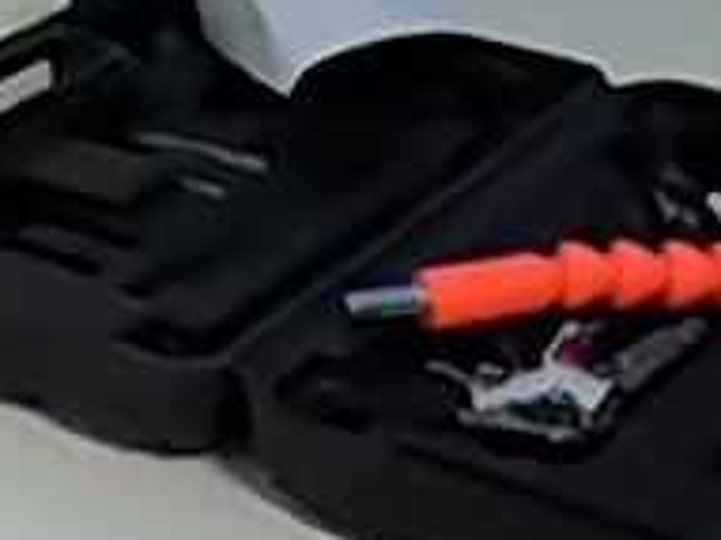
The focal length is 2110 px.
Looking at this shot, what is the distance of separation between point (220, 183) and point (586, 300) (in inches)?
5.25

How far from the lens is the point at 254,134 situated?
23.89 inches

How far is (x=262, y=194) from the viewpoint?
589 mm

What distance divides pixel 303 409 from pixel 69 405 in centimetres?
6.9

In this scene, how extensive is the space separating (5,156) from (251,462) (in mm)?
148

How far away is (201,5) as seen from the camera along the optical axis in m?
0.67

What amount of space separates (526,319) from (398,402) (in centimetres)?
5.0

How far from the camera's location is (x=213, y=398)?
466mm

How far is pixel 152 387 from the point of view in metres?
0.47

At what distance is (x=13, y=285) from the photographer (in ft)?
1.66

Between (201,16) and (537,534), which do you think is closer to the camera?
(537,534)

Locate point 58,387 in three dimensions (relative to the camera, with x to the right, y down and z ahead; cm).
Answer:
(-7.0, 2.7, 48.8)

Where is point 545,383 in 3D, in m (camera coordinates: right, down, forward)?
(0.042, 0.025, 0.476)

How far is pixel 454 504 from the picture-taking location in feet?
1.43

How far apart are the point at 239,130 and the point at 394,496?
0.19 m

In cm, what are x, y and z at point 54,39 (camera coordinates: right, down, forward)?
(-9.4, -7.0, 64.3)

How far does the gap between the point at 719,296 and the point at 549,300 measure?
43 mm

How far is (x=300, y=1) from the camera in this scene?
0.62 metres

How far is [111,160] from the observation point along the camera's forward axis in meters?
0.58
